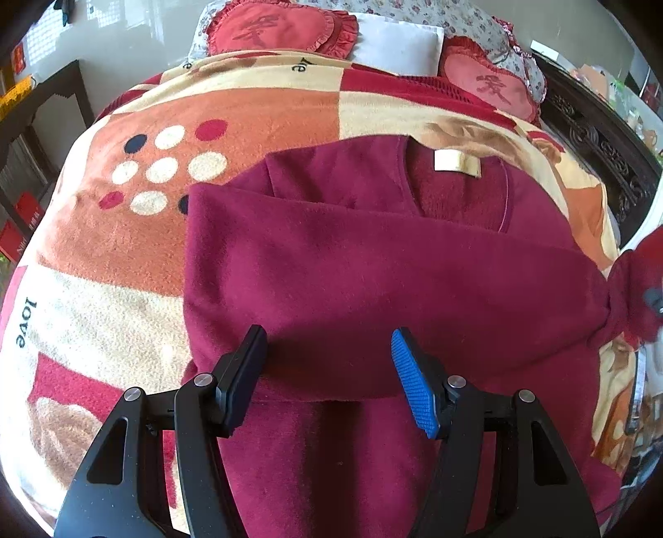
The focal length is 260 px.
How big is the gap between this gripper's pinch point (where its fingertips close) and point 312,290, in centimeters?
2.9

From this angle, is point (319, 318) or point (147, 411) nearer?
point (147, 411)

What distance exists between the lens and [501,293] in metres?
0.161

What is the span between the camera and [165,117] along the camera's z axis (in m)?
0.214

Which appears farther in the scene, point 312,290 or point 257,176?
point 257,176

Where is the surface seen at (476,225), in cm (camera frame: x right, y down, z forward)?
(12.4, -3.9, 18.6)

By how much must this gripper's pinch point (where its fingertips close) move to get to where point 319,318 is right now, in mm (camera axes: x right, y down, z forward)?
(-4, -10, 6)

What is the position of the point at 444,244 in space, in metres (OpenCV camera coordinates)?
(0.081, -0.019, 0.165)

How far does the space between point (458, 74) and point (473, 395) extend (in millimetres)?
872

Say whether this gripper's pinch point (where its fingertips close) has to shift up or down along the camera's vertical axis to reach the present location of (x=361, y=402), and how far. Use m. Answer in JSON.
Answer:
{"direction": "down", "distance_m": 0.039}

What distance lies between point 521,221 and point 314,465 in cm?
24.9

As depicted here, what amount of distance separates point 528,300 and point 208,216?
0.820 feet

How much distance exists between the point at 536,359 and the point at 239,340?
221 mm

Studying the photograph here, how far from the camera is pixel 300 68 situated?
0.257m

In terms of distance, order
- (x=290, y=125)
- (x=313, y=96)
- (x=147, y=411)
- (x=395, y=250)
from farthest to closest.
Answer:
(x=313, y=96) > (x=290, y=125) > (x=395, y=250) > (x=147, y=411)

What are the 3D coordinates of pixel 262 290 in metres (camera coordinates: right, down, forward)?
(-0.037, 0.011, 0.142)

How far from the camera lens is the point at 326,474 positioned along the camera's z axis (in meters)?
0.105

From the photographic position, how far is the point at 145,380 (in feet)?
0.425

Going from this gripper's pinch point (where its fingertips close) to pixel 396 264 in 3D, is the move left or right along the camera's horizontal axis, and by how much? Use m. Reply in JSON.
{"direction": "right", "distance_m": 0.043}

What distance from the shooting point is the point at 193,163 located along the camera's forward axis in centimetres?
20.1

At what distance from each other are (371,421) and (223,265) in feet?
0.419

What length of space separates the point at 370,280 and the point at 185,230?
15.2 centimetres

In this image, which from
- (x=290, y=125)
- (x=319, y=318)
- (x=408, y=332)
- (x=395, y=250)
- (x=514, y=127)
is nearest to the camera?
(x=408, y=332)

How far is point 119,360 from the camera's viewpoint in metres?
0.131

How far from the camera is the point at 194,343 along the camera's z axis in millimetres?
127

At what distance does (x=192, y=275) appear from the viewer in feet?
0.481

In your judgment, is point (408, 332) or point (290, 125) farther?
point (290, 125)
